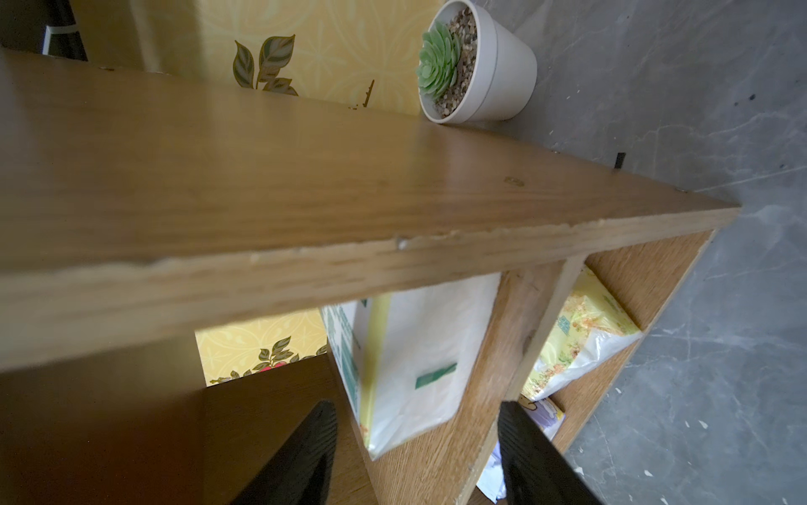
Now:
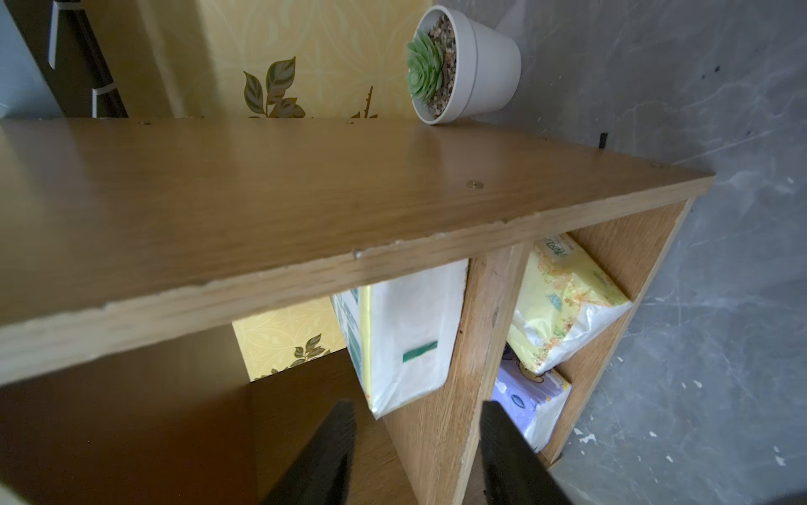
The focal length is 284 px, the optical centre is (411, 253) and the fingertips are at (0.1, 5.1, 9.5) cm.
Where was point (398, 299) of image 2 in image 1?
[421, 310]
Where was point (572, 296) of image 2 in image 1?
[581, 320]
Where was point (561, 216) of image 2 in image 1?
[620, 228]
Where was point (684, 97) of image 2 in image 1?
[713, 123]
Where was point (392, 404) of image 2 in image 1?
[394, 441]
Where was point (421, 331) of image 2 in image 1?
[441, 350]
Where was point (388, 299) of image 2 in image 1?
[410, 309]
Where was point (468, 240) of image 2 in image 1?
[529, 244]
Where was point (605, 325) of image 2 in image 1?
[611, 355]
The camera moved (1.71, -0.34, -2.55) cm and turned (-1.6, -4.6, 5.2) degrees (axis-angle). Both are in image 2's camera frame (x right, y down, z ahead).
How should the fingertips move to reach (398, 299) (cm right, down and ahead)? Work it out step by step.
Match in image 1: (421, 310)
Lens distortion: small
Corrected for the turn = (421, 310) rotated by (1.6, 4.6, -5.2) degrees = (449, 300)
Parallax in x = 449 - 398 = 51 px
Pixels from centre = 449 - 411 = 38 px
Depth = (focal length * move right - pixels from centre * move ahead) / parallax = (284 * 1.71 - 38 * (-2.55)) / 51 = (485.64 - (-96.9)) / 51 = 582.54 / 51 = 11.4 cm
Right of the camera = (x - centre x) * depth / focal length = (398 - 411) * 11.4 / 284 = -0.5 cm
Down from the camera = (y - centre y) * depth / focal length = (299 - 253) * 11.4 / 284 = 1.8 cm
Offset = (right, down, depth) - fingertips = (-0.5, 1.8, 11.4) - (0.1, 5.1, 9.5) = (-0.6, -3.3, 1.9) cm
Between the fingers? no
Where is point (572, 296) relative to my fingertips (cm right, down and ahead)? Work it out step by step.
Match in image 1: (581, 320)
Lens distortion: small
Corrected for the turn = (581, 320) rotated by (1.6, 4.6, -5.2) degrees = (618, 298)
Parallax in x = 618 - 572 = 46 px
Pixels from centre = 618 - 411 = 207 px
Depth = (focal length * move right - pixels from centre * move ahead) / parallax = (284 * 1.71 - 207 * (-2.55)) / 46 = (485.64 - (-527.85)) / 46 = 1013.49 / 46 = 22.0 cm
Right of the camera: about 12.4 cm
Down from the camera: about 3.1 cm
Offset = (right, down, depth) - fingertips = (12.4, 3.1, 22.0) - (0.1, 5.1, 9.5) = (12.3, -2.0, 12.5) cm
Between the fingers? no
